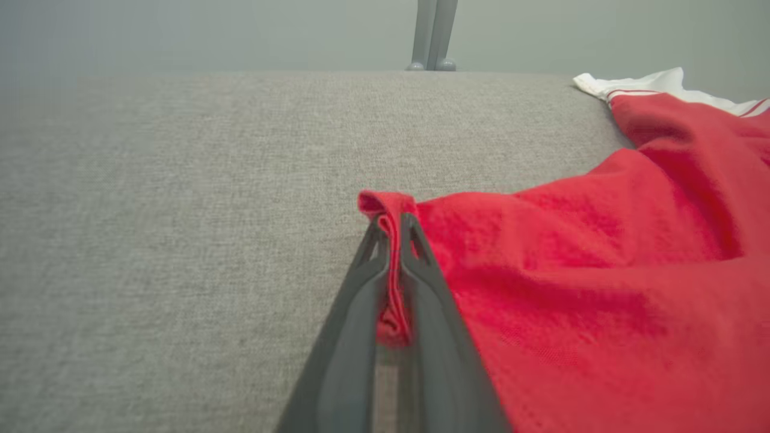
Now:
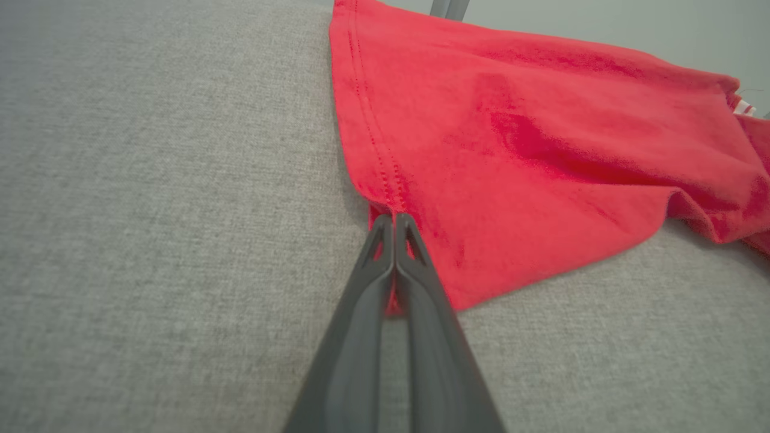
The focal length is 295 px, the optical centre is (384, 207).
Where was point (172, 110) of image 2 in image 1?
[99, 319]
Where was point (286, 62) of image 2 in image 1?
[246, 190]
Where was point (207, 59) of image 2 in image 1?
[147, 211]
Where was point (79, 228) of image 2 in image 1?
out of view
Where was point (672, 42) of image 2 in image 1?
[679, 21]
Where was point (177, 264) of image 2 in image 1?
out of view
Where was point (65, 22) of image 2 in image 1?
out of view
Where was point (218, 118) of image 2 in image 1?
[157, 321]
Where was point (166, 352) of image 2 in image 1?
out of view
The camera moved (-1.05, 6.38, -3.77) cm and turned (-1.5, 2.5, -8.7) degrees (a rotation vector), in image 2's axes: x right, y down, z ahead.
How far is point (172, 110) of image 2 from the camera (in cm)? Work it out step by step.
Match in image 1: (99, 319)
Lens distortion: too large to triangulate
Depth: about 13.0 cm
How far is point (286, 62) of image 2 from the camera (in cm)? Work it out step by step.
Match in image 1: (246, 190)
Lens distortion: small
Without the rotation = (246, 190) rotated by (1.5, -2.5, 8.7) degrees = (235, 160)
Disparity in y = 160 - 62 = 98 px
Pixels from centre = 160 - 207 = -47 px
Depth = (focal length * move down - pixels from centre * move ahead) / disparity = (295 * 6.38 - (-47) * (-3.77)) / 98 = (1882.1 - 177.19) / 98 = 1704.91 / 98 = 17.4 cm
